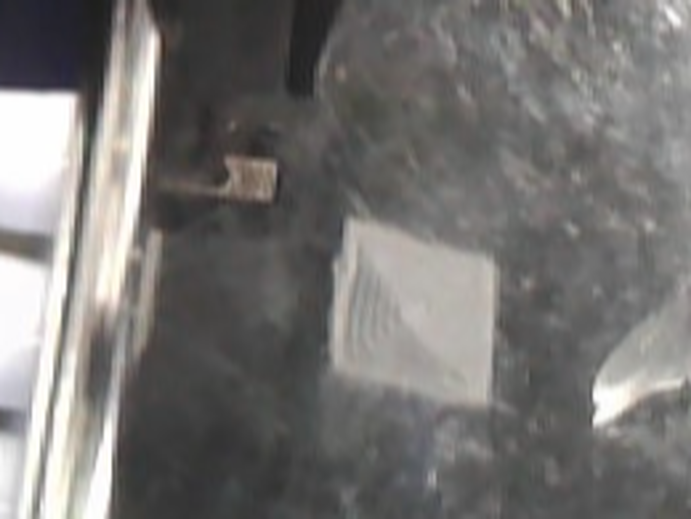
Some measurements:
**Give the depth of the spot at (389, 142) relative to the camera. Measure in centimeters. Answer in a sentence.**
The range from the camera to the spot at (389, 142) is 18.9 cm.

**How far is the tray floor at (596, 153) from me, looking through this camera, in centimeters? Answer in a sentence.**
Judging by eye, the tray floor at (596, 153) is 19.7 cm from the camera.

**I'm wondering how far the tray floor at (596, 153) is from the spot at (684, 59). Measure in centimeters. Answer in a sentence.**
The spot at (684, 59) and the tray floor at (596, 153) are 1.9 cm apart.

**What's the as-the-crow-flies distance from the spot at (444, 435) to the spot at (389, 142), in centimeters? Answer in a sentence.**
A straight line from the spot at (444, 435) to the spot at (389, 142) would be 4.2 cm long.

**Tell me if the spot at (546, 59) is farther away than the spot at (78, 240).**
yes

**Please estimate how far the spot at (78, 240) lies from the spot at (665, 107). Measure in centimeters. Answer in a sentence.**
The spot at (78, 240) and the spot at (665, 107) are 11.2 cm apart.

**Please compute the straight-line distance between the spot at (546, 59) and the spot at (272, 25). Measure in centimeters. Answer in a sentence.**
A string stretched from the spot at (546, 59) to the spot at (272, 25) would measure 10.4 cm.

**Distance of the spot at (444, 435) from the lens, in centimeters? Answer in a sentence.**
The spot at (444, 435) is at a depth of 18.5 cm.

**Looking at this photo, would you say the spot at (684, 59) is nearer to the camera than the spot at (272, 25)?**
no

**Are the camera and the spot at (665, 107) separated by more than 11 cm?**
yes

